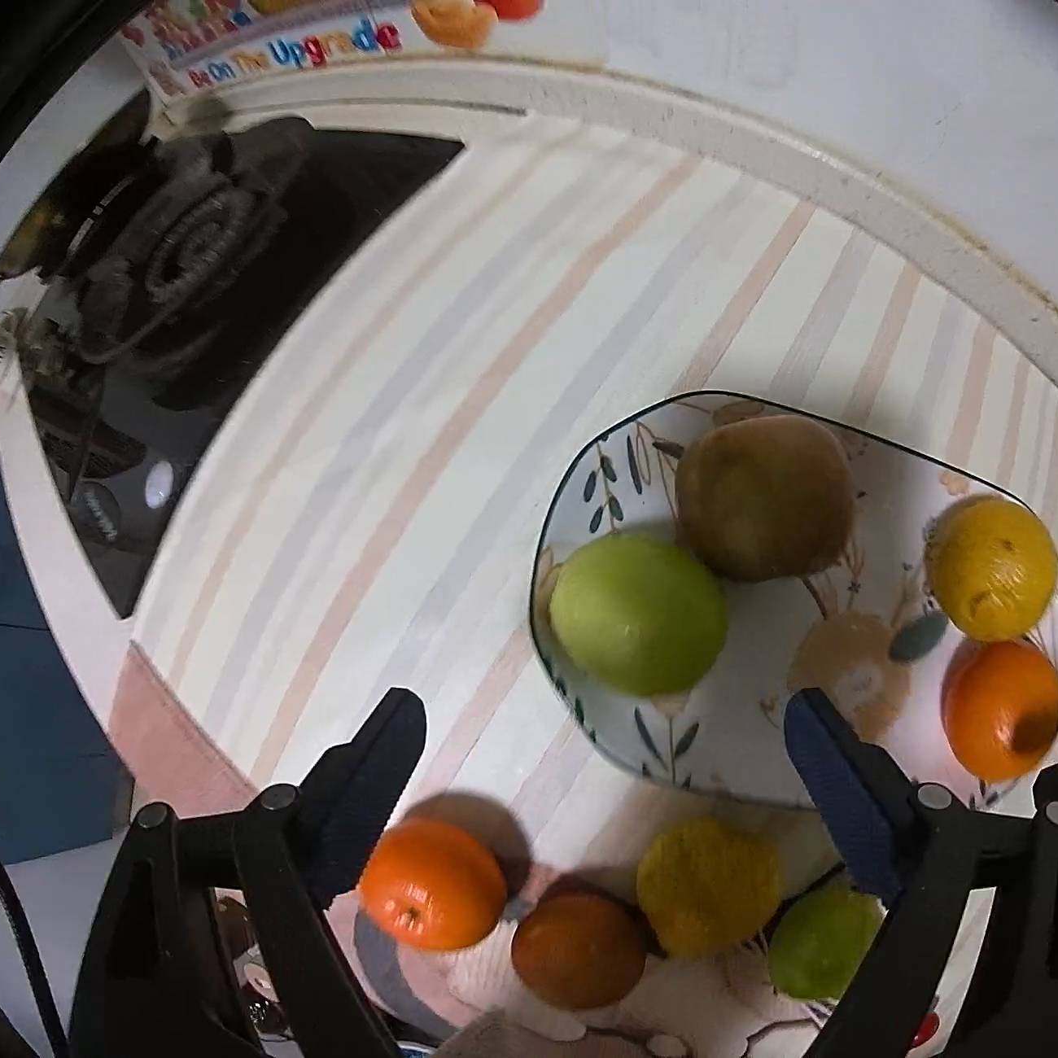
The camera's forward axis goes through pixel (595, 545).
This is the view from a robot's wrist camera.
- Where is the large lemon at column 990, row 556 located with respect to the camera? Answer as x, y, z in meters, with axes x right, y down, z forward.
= (0.153, 0.001, 0.154)
